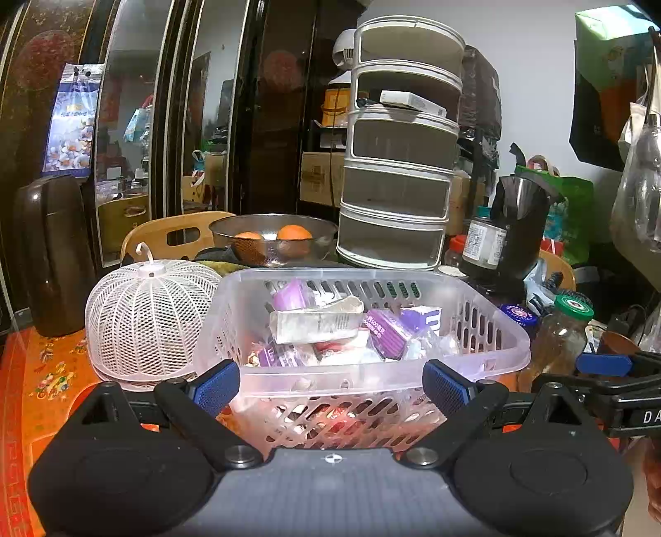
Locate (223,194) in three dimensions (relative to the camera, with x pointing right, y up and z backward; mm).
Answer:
(-433, 394, -1144)

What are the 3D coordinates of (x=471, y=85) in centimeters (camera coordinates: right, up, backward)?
(48.0, 70.4, -79.1)

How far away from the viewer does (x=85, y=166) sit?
60.8 centimetres

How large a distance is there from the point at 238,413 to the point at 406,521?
210mm

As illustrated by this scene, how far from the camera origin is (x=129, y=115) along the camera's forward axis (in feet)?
5.771

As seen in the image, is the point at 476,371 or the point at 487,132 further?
the point at 487,132

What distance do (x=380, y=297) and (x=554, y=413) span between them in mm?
305

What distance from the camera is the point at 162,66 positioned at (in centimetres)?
71.3

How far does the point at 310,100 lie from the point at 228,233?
0.906m

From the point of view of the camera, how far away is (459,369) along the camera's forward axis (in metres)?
0.207

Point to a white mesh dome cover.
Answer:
[149,317]

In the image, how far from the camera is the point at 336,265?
1.772 ft

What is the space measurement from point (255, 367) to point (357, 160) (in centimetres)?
49.0

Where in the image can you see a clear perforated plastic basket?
(371, 371)

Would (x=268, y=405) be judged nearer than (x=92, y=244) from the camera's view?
Yes

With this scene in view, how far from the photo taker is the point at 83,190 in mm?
667

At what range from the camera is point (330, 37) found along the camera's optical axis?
3.675 ft

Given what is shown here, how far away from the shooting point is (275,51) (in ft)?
3.227

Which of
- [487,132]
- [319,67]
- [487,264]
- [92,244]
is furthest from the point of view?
[319,67]
